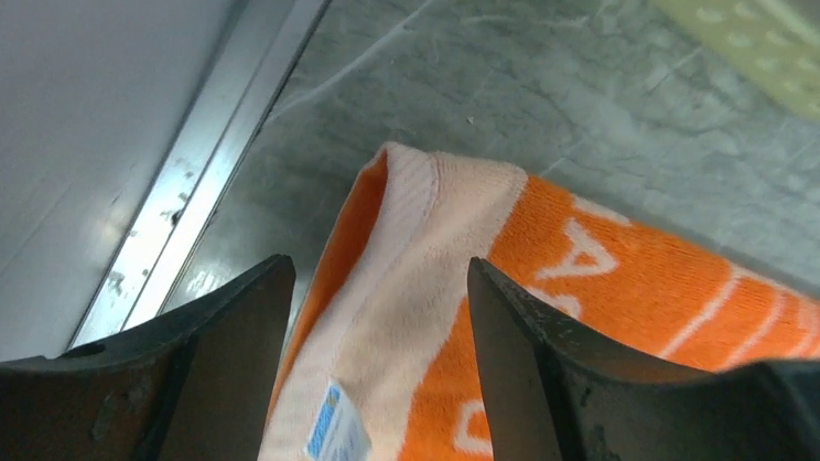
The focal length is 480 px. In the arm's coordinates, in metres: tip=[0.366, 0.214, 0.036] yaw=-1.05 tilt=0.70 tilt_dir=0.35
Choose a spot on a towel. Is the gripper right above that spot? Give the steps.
Towel: at (439, 207)
Going straight down, the gripper lands at: (374, 254)
Gap right in the image ≈ 0.022 m
Gap up in the image ≈ 0.016 m
Image right, in the arm's axes = (cos(yaw), sin(yaw)) = (cos(-1.05), sin(-1.05)) = (0.498, -0.867)
Image up, in the arm's axes = (-sin(yaw), cos(yaw)) = (0.867, 0.498)
Move = gap right × image right + gap up × image up = 0.022 × (0.498, -0.867) + 0.016 × (0.867, 0.498) = (0.025, -0.011) m
Target = tip + move = (0.366, 0.214) + (0.025, -0.011) = (0.391, 0.203) m
Length of the move = √(0.025² + (-0.011)²) = 0.027 m
Lined up (within 0.02 m)? 0.027 ≥ 0.02, so no
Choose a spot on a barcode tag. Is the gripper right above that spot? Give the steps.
Barcode tag: at (338, 421)
Going straight down, the gripper lands at: (374, 254)
Gap right in the image ≈ -0.013 m
Gap up in the image ≈ -0.065 m
Image right, in the arm's axes = (cos(yaw), sin(yaw)) = (cos(-1.05), sin(-1.05)) = (0.498, -0.867)
Image up, in the arm's axes = (-sin(yaw), cos(yaw)) = (0.867, 0.498)
Move = gap right × image right + gap up × image up = -0.013 × (0.498, -0.867) + (-0.065) × (0.867, 0.498) = (-0.063, -0.021) m
Target = tip + move = (0.366, 0.214) + (-0.063, -0.021) = (0.303, 0.193) m
Length of the move = √((-0.063)² + (-0.021)²) = 0.066 m
Lined up (within 0.02 m)? 0.066 ≥ 0.02, so no
